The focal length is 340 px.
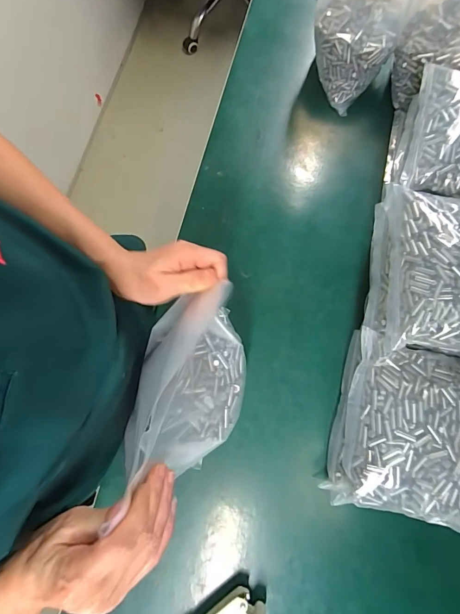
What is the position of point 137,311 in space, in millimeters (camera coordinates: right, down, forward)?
(-92, 0, 372)

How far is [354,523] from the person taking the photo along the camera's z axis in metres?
0.43

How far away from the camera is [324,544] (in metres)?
0.43

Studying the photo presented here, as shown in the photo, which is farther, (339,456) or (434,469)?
(339,456)

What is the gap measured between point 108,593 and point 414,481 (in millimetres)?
273

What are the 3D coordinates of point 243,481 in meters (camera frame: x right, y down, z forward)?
(0.021, 0.201, 0.448)

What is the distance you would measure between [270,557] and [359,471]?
0.16 meters

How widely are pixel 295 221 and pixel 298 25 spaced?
1.152 feet

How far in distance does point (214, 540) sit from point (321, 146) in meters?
0.53

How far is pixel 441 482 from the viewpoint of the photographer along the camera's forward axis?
351 mm

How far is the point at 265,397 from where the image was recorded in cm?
45.2

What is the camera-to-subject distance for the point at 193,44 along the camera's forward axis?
1.34 meters

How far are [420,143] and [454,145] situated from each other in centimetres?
3.7

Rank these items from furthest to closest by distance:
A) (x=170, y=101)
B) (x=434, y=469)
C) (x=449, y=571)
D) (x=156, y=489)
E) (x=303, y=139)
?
1. (x=170, y=101)
2. (x=303, y=139)
3. (x=449, y=571)
4. (x=434, y=469)
5. (x=156, y=489)

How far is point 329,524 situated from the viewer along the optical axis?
0.43 metres

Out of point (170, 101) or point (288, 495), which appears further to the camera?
point (170, 101)

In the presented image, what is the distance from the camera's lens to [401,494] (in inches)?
13.88

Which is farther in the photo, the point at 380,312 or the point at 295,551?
the point at 295,551

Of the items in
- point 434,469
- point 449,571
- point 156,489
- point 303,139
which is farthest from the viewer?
point 303,139

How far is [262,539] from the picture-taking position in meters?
0.44

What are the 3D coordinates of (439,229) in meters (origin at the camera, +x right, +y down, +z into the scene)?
(0.219, -0.081, 0.326)

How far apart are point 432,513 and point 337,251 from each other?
1.014 ft

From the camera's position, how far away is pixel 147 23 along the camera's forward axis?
4.873 feet
